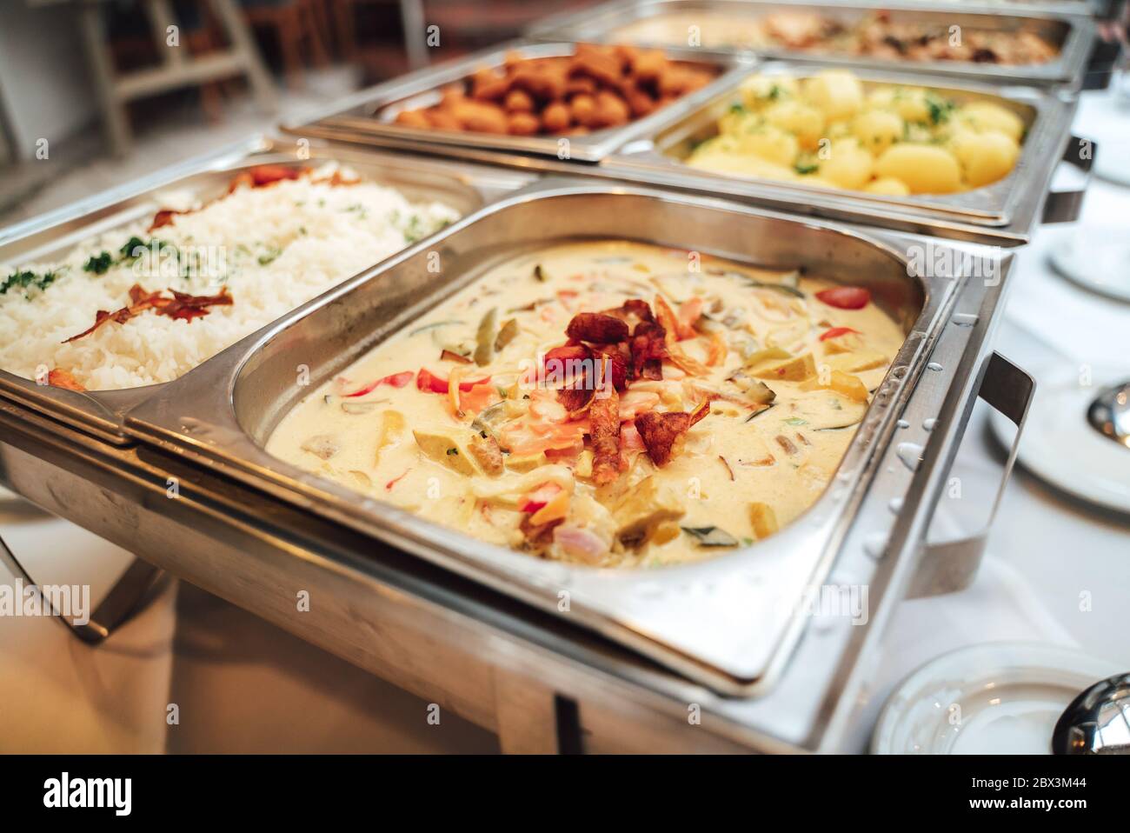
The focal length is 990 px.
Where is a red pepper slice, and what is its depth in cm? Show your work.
Location: (442, 383)
Edge pixels: (416, 381), (488, 381)
Size in pixels = 488 - 416 = 72 px
Physical size ≈ 3.4 cm
Depth = focal length × physical size / size in pixels = 990 × 3.4 / 72 = 46.8 cm
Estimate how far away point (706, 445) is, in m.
0.425
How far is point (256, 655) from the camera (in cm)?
46.5
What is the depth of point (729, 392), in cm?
46.1
